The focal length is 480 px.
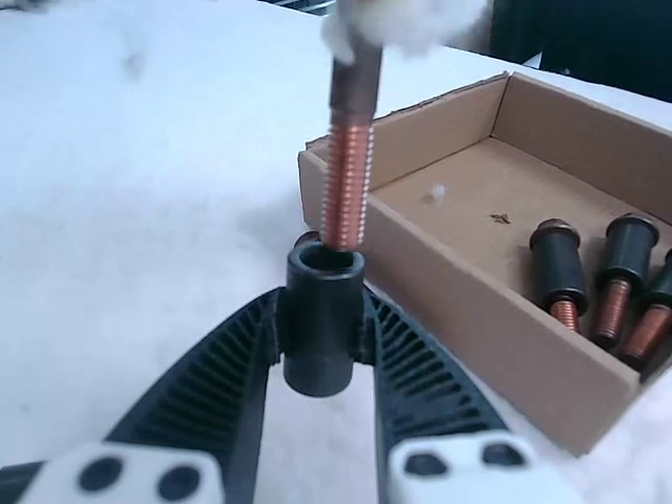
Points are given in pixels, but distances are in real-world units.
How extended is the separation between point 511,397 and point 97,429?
0.146 meters

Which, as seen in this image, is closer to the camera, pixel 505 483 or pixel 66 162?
pixel 505 483

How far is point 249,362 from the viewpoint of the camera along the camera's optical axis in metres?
0.103

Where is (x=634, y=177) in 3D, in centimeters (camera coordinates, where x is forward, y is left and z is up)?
(25.0, -15.9, 3.5)

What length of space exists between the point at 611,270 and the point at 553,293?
31mm

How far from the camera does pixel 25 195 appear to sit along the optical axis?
29.8 centimetres

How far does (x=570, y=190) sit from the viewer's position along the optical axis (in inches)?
10.56

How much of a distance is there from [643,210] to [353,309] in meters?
0.210

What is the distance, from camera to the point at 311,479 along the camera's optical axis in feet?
0.493

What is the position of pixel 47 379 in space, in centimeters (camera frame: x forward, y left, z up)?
(19.0, 11.2, -5.3)

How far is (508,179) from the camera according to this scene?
27.9 cm

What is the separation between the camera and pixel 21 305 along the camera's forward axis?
0.223m

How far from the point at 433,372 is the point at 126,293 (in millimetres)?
173

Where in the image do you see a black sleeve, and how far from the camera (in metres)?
[322, 324], 0.119 metres

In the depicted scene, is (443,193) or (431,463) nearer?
(431,463)

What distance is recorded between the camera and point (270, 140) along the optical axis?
0.340 meters

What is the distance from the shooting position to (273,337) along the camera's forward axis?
11.7 cm

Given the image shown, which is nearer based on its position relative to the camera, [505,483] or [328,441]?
[505,483]
